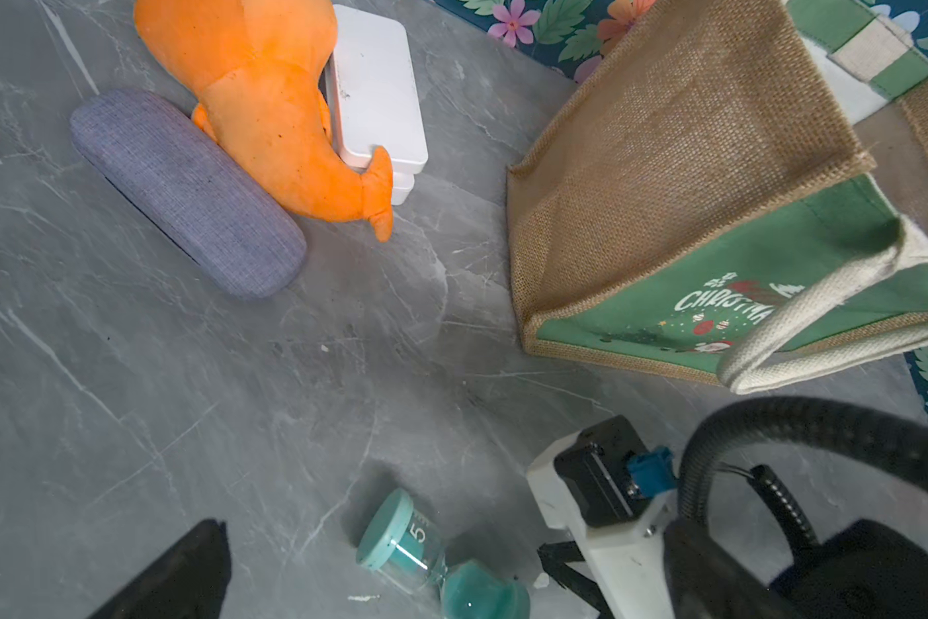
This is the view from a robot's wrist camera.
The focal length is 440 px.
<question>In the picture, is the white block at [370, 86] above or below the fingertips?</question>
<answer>above</answer>
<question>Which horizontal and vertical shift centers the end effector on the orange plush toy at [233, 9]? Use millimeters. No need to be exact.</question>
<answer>left 135 and up 109</answer>
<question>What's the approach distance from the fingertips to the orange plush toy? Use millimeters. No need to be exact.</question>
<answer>254</answer>
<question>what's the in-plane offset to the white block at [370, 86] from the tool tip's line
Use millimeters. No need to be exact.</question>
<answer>left 63 and up 64</answer>
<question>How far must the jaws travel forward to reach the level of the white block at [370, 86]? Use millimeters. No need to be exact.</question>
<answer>306</answer>
